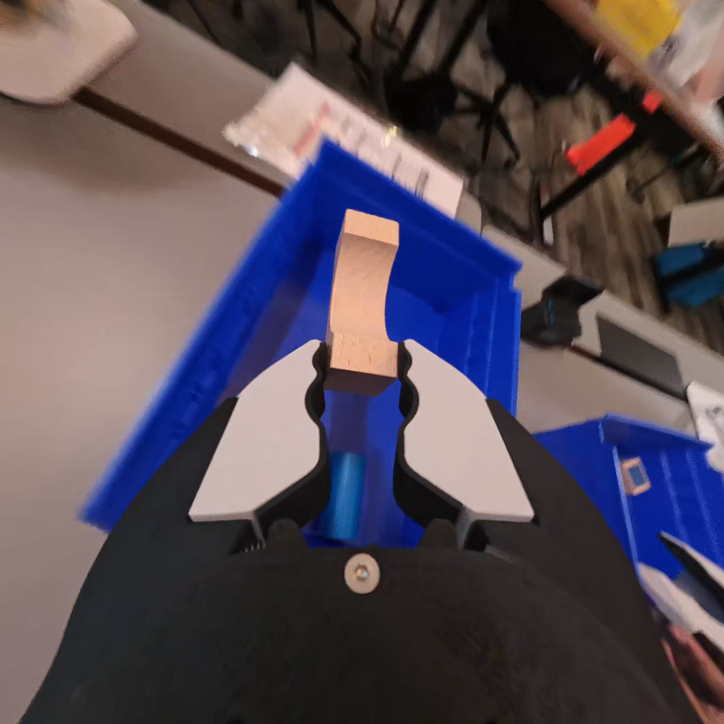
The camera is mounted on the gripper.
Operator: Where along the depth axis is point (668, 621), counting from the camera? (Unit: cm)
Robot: Roughly 25.0 cm
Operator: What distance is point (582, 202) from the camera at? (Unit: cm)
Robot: Roughly 233.3 cm
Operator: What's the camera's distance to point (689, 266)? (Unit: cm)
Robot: Roughly 219.1 cm
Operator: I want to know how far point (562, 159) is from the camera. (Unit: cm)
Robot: Roughly 243.7 cm
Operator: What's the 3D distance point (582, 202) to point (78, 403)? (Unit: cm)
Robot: Roughly 310.8 cm
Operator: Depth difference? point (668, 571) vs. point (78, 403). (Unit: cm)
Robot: Roughly 15.1 cm
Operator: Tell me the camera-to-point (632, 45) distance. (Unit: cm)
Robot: Roughly 108.4 cm
